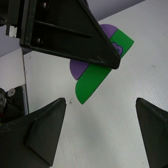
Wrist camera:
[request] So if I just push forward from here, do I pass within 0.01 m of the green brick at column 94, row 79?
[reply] Nope
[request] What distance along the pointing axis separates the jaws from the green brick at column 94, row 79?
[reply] Close to 12 mm.
